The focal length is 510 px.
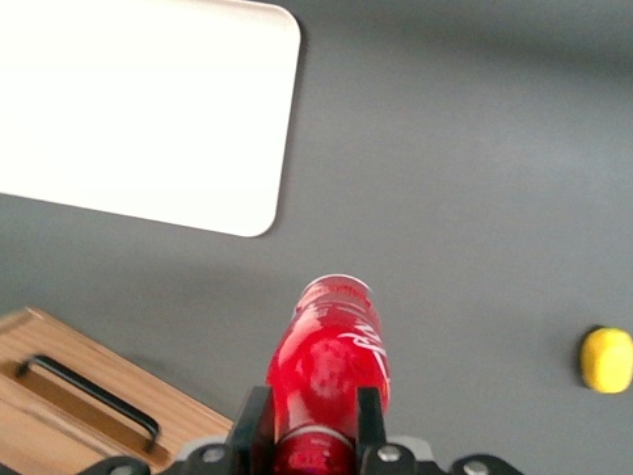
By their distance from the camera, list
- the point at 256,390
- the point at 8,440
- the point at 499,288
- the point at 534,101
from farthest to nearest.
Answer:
the point at 499,288
the point at 534,101
the point at 8,440
the point at 256,390

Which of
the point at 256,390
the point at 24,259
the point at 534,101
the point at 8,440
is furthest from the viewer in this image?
the point at 24,259

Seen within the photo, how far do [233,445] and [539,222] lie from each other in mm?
549

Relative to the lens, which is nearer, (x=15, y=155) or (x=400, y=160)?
(x=400, y=160)

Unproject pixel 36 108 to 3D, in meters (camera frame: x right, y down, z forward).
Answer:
(-0.338, -0.156, 0.623)

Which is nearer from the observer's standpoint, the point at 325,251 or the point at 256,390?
the point at 256,390

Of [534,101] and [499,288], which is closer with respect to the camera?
[534,101]

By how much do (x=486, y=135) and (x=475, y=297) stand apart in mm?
192

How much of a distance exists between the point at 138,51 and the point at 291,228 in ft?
0.896

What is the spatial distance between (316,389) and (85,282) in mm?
564

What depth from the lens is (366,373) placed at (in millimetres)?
182

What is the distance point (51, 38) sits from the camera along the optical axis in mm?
607

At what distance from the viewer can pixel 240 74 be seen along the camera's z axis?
59.0cm

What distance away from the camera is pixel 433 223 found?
0.596m

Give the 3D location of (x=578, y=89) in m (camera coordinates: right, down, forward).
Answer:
(0.295, -0.166, 0.554)

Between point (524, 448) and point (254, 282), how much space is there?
405 millimetres

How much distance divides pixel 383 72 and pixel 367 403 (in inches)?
19.64

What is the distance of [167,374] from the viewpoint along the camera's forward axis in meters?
0.664

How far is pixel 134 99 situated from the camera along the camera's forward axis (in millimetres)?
608

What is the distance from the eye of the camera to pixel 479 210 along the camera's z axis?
58.7 centimetres

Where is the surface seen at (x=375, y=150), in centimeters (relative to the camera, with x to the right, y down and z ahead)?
(6.9, -10.2, 58.9)

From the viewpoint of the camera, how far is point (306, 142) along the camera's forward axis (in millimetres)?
596

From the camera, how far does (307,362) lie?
18.2cm
